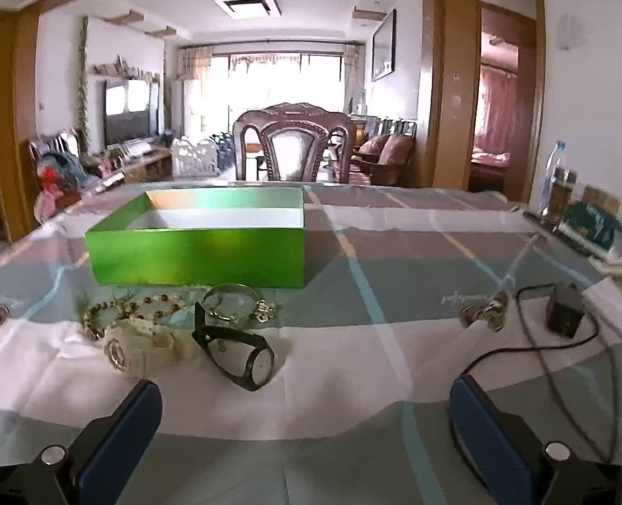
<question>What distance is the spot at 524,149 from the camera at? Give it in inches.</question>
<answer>I'd say 109.2 inches.</answer>
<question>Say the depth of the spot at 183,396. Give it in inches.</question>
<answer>The depth is 9.3 inches.</answer>
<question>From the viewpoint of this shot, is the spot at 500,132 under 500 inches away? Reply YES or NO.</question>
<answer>YES</answer>
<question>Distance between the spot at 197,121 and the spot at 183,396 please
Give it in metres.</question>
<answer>approx 6.146 metres</answer>
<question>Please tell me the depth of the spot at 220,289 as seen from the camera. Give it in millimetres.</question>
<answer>The spot at 220,289 sits about 382 millimetres away.</answer>
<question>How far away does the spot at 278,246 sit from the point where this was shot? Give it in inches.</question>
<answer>Depth: 14.8 inches.</answer>
